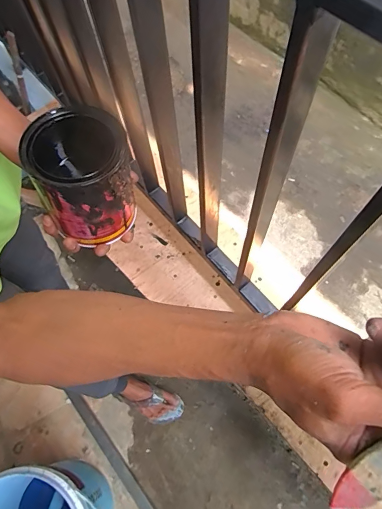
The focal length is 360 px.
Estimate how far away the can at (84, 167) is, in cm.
40.0
